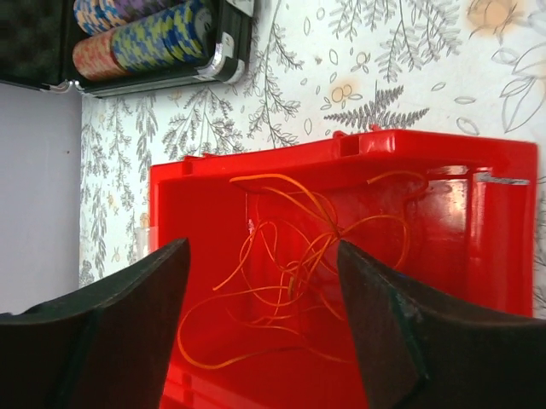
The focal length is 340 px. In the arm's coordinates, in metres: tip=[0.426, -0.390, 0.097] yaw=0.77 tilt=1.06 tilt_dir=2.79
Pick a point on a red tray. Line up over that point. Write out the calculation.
Red tray: at (471, 221)
Spot straight below the gripper: (314, 242)
Gap right in the picture ≈ 0.077 m
Gap up in the picture ≈ 0.013 m
Picture right, in the arm's axes = (cos(yaw), sin(yaw)) = (cos(0.77), sin(0.77)) = (0.718, 0.696)
Picture up, in the arm's axes = (-sin(yaw), cos(yaw)) = (-0.696, 0.718)
Move = gap right × picture right + gap up × picture up = 0.077 × (0.718, 0.696) + 0.013 × (-0.696, 0.718) = (0.046, 0.063) m
Target = tip + move = (0.426, -0.390) + (0.046, 0.063) = (0.472, -0.327) m
Length of the move = √(0.046² + 0.063²) = 0.078 m
Lined up already (within 0.02 m)? 0.078 ≥ 0.02, so no
